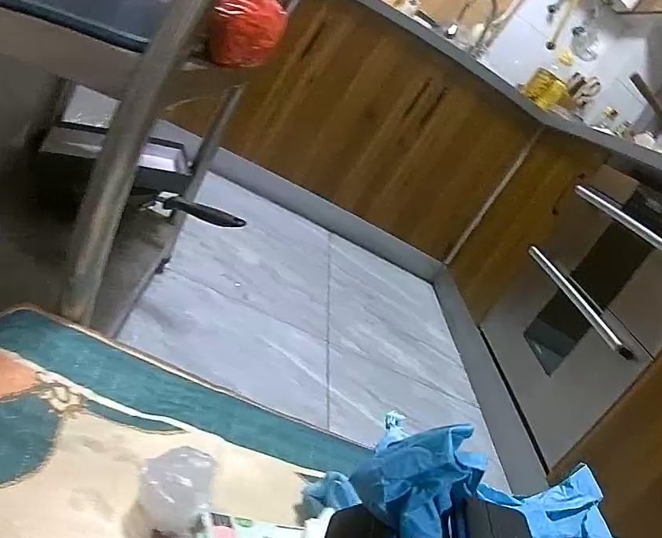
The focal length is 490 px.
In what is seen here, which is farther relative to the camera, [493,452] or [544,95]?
[544,95]

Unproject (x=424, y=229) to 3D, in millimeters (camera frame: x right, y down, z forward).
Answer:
(342, -149, 1784)

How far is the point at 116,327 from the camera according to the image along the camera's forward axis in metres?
0.652

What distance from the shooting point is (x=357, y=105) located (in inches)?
63.15

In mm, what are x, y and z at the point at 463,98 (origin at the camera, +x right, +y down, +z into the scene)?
(432, -606, 1579)

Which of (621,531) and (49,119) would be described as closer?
(621,531)

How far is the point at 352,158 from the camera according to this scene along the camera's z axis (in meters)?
1.682

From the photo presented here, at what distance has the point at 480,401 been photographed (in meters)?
1.203

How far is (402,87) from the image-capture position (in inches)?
61.95

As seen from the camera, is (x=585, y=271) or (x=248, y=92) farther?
(x=248, y=92)

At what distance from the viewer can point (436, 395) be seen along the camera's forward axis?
114.2cm

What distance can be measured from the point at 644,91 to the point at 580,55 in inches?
39.04

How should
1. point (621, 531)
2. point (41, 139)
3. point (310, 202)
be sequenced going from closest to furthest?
point (621, 531), point (41, 139), point (310, 202)

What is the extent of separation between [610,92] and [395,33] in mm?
1067

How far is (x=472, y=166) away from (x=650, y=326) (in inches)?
40.62

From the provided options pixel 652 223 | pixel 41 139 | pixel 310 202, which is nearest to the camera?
pixel 41 139

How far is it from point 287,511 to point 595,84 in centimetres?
214.6

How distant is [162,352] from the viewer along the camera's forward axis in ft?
2.610

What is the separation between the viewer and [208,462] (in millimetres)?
287

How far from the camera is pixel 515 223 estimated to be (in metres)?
1.479

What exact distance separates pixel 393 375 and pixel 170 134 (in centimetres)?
114.9

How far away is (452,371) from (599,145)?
0.778 m

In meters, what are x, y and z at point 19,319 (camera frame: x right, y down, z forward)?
(-0.282, 0.029, 0.369)
